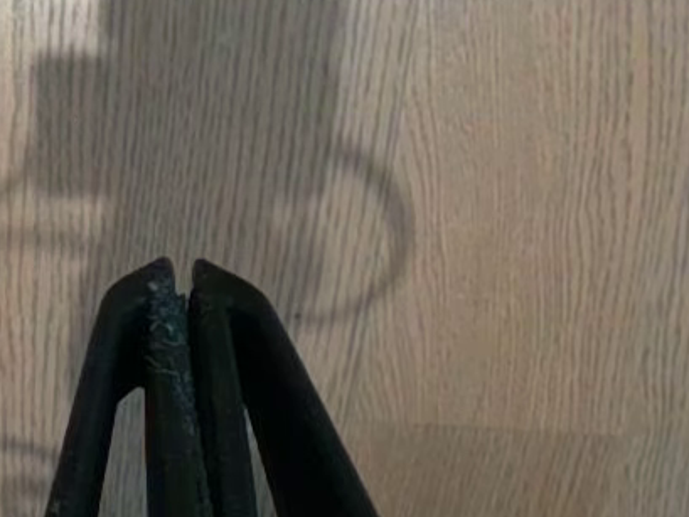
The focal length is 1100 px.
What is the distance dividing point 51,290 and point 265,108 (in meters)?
0.12

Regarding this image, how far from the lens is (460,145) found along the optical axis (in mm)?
499

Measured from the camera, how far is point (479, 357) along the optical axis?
0.53 m

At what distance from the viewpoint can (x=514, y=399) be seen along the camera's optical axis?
544mm

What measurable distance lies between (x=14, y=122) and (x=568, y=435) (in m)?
0.30

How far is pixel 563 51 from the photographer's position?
495mm

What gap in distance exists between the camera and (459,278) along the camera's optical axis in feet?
1.70

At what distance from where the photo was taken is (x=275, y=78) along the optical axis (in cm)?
47.5

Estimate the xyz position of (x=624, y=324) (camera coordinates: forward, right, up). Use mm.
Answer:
(541, 122, -31)

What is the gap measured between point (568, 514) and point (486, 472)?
0.05 metres

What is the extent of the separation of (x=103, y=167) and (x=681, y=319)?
271 millimetres

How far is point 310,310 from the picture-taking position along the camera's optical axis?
1.678 feet

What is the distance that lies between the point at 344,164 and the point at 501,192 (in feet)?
0.23

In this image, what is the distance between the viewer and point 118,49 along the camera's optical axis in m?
0.46

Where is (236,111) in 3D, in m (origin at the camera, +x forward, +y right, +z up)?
(0.476, -0.047, 0.062)

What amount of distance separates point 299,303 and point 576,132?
137 mm

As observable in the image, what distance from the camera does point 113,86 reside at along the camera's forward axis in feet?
1.51

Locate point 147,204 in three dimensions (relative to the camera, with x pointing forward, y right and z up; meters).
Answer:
(0.481, -0.087, 0.024)
